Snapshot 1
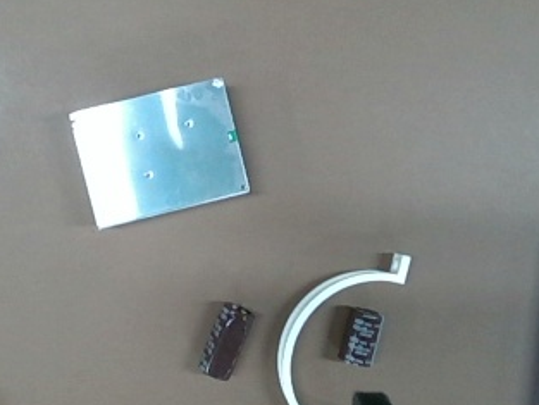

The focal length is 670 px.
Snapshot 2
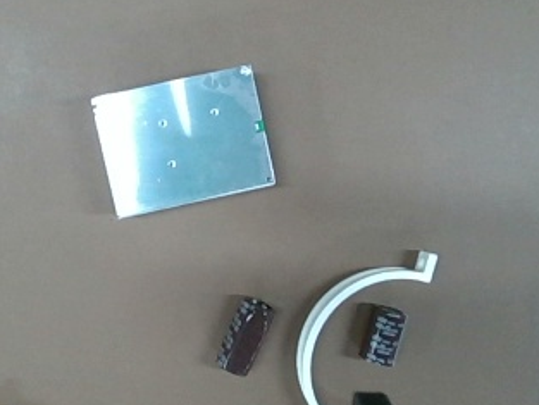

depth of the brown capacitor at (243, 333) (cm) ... 56.2
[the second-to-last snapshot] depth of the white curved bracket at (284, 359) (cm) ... 58.7
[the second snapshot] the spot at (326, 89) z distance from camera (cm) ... 58.1
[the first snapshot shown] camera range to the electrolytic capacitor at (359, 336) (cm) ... 59.1
